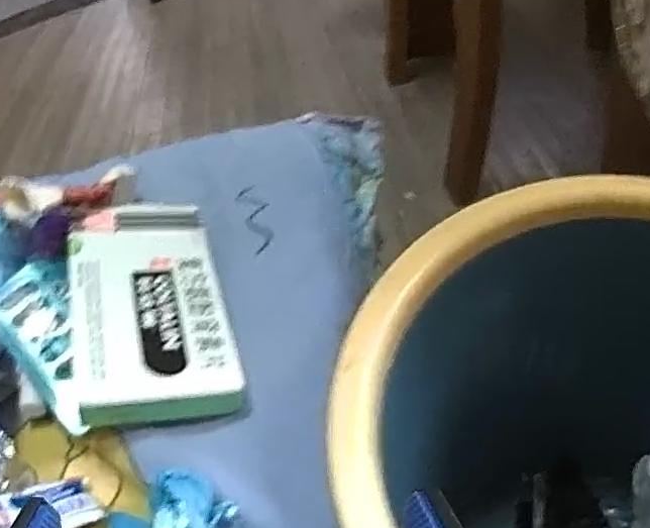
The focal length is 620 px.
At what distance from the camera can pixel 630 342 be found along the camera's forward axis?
1.075 feet

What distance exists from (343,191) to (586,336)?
0.17 metres

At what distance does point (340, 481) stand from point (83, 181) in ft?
1.04

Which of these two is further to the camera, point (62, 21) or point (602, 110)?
point (62, 21)

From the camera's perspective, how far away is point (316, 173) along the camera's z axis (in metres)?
0.38

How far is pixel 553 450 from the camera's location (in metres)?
0.38

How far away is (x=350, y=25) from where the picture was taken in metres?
1.12

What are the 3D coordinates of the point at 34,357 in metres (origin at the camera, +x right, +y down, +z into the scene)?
(-0.136, 0.042, 0.267)

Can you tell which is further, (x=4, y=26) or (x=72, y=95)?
(x=4, y=26)

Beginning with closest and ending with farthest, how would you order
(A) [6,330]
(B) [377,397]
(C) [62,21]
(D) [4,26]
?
(B) [377,397] → (A) [6,330] → (C) [62,21] → (D) [4,26]

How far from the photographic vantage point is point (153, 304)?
10.77 inches

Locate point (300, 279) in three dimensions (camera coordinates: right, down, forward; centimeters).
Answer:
(-1.2, 0.7, 30.8)

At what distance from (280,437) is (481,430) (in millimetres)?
162

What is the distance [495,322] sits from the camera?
309mm

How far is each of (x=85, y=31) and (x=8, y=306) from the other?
4.434 feet

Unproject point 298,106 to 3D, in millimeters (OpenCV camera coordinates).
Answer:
(-36, -238, 920)

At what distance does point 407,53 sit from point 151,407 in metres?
0.78

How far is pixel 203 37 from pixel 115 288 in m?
1.04

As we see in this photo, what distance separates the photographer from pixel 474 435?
0.35 m

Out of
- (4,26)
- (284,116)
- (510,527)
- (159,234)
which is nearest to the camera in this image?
(159,234)

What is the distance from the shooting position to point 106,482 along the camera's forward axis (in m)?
0.24

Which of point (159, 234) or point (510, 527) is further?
point (510, 527)

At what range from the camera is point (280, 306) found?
0.30m
